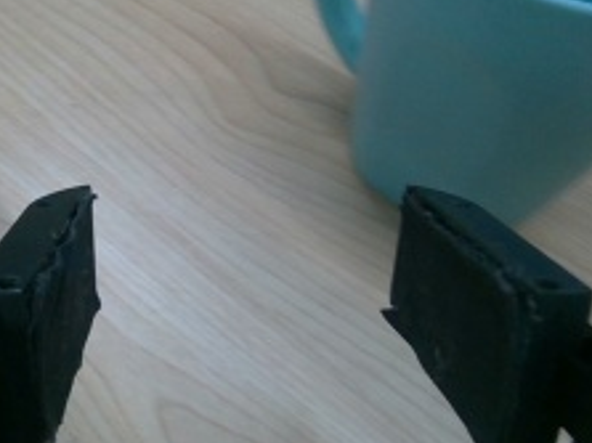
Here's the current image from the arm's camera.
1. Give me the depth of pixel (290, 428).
The camera is 17.1 cm from pixel (290, 428).
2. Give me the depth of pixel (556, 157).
The camera is 15.7 cm from pixel (556, 157).
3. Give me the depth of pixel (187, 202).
The camera is 20.2 cm from pixel (187, 202).
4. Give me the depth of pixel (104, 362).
The camera is 17.2 cm from pixel (104, 362).
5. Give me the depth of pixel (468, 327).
The camera is 8.5 cm from pixel (468, 327).
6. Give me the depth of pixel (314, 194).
The camera is 21.0 cm from pixel (314, 194).
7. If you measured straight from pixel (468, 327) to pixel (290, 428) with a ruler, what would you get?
The distance is about 10.0 cm.
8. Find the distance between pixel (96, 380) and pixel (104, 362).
I'd say 0.6 cm.
